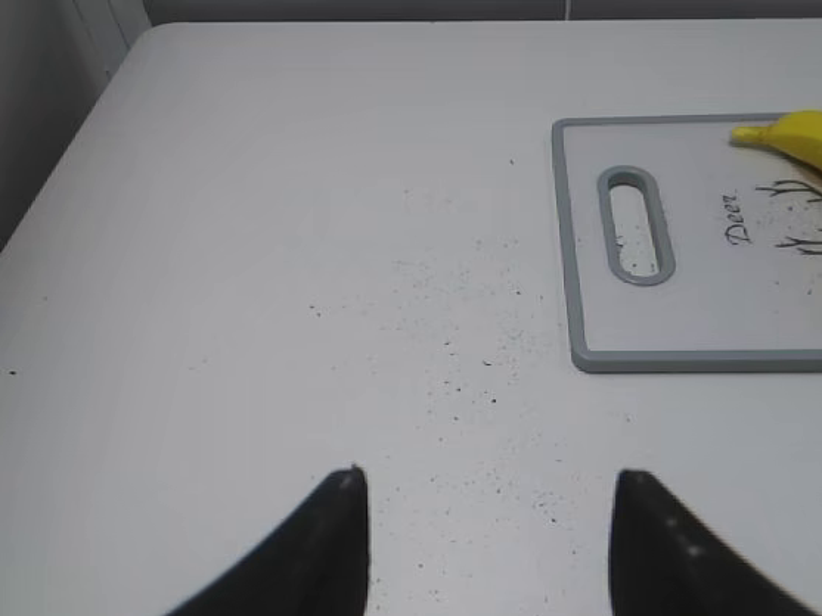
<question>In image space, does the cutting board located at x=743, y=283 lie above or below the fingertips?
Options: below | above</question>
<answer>above</answer>
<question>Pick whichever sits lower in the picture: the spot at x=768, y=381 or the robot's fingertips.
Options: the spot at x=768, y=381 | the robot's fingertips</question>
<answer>the robot's fingertips</answer>
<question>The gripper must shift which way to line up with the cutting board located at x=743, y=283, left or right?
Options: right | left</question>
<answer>right</answer>
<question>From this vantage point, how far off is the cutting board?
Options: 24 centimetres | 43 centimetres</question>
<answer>43 centimetres</answer>
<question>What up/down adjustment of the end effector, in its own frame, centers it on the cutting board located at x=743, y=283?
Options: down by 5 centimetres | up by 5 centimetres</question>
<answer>down by 5 centimetres</answer>
